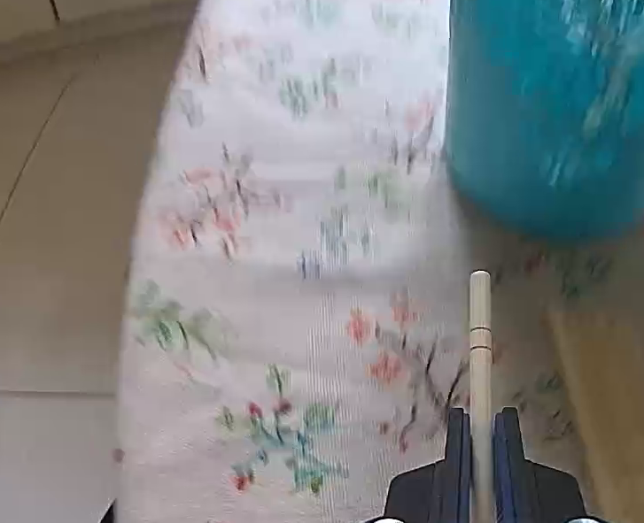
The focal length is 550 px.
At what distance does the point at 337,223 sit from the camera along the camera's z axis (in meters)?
0.22

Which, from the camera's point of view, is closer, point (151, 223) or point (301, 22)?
point (151, 223)

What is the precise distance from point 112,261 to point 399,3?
0.60 m

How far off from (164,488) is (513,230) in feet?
0.54

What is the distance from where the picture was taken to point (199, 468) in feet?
0.54

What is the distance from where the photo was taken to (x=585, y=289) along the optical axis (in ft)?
0.63

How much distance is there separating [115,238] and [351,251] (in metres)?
0.68

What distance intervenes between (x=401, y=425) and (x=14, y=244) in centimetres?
86.7

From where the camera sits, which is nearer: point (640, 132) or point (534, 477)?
point (534, 477)

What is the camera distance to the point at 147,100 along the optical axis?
1000mm

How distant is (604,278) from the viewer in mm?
194

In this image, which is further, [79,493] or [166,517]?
[79,493]

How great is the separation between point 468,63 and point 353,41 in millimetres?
135

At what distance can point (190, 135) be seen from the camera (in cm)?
25.4

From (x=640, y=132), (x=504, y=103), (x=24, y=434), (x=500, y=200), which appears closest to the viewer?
(x=640, y=132)

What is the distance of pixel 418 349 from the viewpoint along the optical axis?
18.4 centimetres

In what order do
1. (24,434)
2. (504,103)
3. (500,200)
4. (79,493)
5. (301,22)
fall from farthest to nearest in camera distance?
1. (24,434)
2. (79,493)
3. (301,22)
4. (500,200)
5. (504,103)

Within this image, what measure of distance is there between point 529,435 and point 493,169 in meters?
0.10

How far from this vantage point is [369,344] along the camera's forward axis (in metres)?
0.19

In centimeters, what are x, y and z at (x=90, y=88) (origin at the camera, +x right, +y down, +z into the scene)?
(-51.0, -35.7, 104.9)

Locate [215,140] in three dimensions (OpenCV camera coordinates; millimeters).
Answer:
(-52, -56, 251)

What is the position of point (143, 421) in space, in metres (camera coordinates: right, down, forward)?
(-0.063, 0.052, 0.174)

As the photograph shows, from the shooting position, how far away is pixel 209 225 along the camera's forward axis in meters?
0.22
